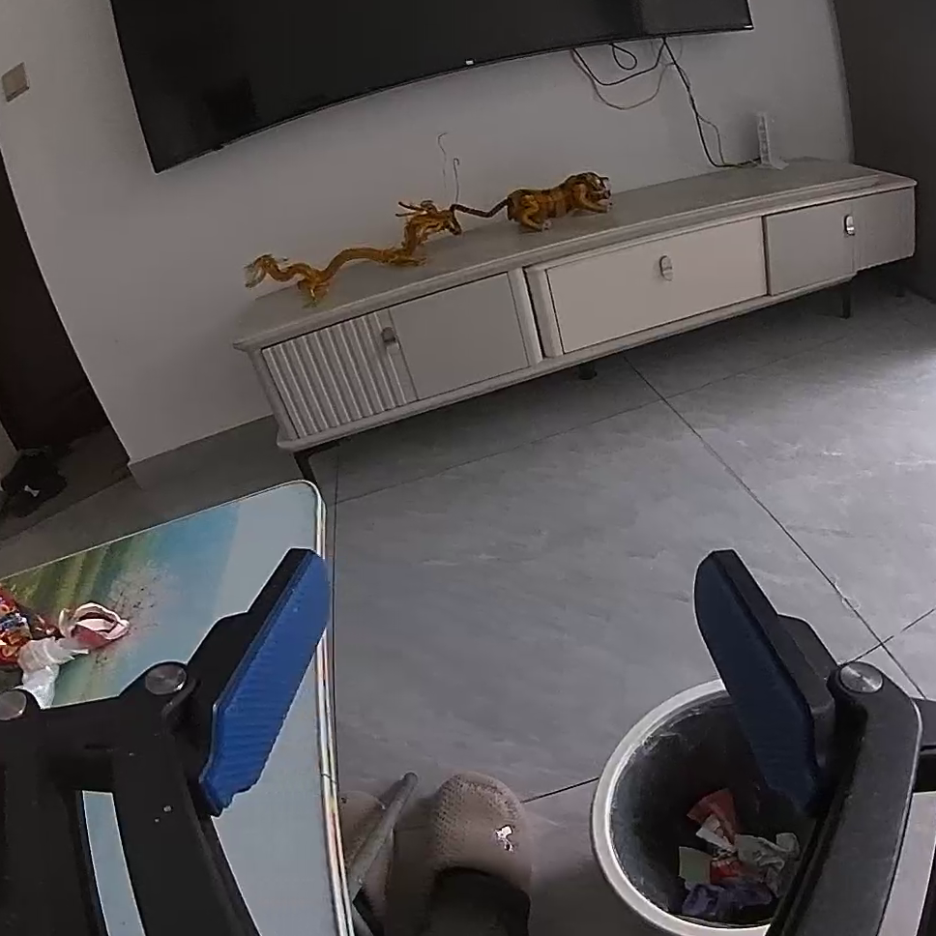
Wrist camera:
- Horizontally in the image, is the trash bin located at column 686, row 748 on the left or the right of the white TV console located at column 503, row 304?
- right
- Determine whether the trash bin located at column 686, row 748 is down or up from the white TV console located at column 503, row 304 in the image.
- down
- Is the white TV console located at column 503, row 304 too big across to fit between gripper fingers set to 50cm? True or false?
- false
- which direction in depth does the white TV console located at column 503, row 304 travel to get to the trash bin located at column 686, row 748: farther from the camera or closer to it?
- closer
